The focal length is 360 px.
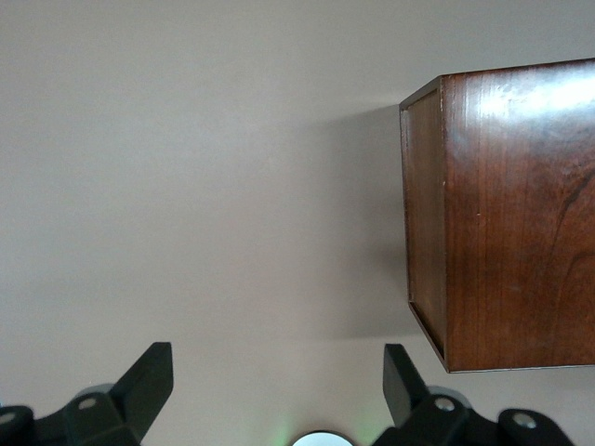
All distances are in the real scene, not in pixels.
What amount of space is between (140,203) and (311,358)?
16.49 inches

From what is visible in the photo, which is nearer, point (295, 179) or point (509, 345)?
point (509, 345)

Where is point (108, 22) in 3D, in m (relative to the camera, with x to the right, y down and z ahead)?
(-0.313, -0.333, 0.582)

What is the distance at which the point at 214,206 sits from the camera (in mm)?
628

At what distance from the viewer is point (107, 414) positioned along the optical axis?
111 mm

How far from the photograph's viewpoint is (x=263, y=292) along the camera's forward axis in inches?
25.63

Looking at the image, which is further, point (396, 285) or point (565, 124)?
point (396, 285)

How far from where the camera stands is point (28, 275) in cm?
67.4

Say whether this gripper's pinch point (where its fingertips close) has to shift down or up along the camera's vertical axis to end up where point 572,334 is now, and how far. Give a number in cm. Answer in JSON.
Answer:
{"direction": "down", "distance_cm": 6.3}

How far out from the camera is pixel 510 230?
396 mm

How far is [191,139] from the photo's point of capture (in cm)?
60.9

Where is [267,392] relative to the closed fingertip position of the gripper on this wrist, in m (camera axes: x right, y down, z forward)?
(-0.053, 0.255, 0.524)

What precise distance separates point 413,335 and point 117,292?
1.805 ft

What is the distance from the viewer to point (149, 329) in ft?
2.226

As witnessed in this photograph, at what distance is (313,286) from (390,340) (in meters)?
0.173

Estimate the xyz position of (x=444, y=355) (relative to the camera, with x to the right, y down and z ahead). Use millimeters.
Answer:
(177, 157, 438)

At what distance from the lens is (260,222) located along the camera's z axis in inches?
24.71

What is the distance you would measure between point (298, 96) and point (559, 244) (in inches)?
16.40

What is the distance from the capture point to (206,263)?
2.124 ft

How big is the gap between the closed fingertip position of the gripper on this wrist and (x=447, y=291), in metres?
0.308

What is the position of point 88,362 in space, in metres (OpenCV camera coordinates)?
(-0.415, 0.266, 0.700)

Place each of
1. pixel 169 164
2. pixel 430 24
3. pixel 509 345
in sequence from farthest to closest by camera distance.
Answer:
pixel 169 164, pixel 430 24, pixel 509 345

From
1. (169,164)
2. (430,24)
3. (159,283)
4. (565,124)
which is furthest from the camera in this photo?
(159,283)

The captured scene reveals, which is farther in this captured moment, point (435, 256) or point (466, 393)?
point (466, 393)

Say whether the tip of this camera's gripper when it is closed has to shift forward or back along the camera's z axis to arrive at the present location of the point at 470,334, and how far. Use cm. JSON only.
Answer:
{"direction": "forward", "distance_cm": 25.7}

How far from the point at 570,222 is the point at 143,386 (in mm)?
443

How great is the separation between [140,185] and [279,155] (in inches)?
9.84
